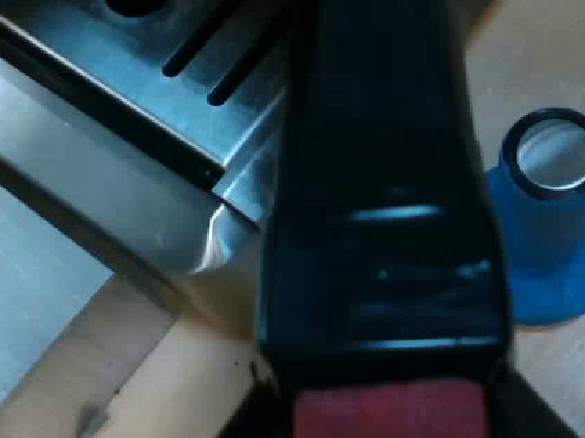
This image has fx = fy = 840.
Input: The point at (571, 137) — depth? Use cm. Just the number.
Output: 18.9
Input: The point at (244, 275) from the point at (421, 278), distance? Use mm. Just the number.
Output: 140
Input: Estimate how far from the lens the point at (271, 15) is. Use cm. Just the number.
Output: 23.1
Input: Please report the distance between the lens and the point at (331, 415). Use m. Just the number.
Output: 0.084
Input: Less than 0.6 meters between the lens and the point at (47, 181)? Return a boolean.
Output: True
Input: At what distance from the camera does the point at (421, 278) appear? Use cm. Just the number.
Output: 8.5
